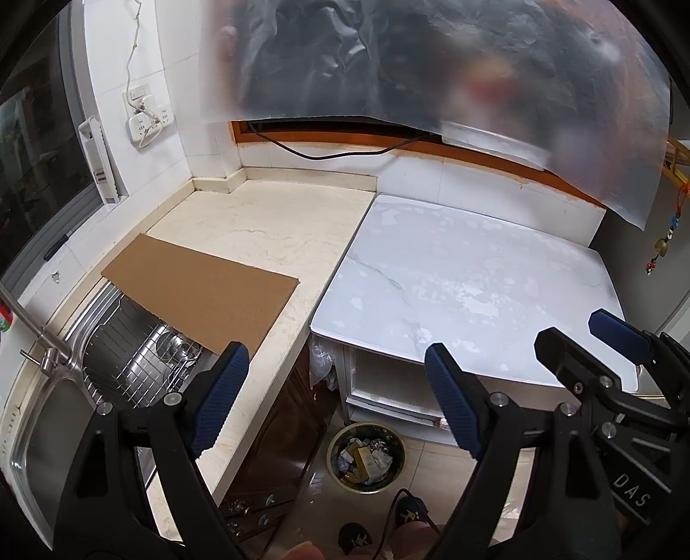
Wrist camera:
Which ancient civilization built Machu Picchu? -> The Inca
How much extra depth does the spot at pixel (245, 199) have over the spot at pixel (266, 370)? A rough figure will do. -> roughly 34 centimeters
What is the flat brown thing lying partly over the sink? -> It is a piece of cardboard.
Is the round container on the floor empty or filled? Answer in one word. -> Filled
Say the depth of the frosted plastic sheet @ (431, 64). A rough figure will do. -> roughly 36 centimeters
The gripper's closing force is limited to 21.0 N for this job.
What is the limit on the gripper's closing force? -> The closing force is limited to 21.0 N.
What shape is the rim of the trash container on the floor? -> Its rim is round.
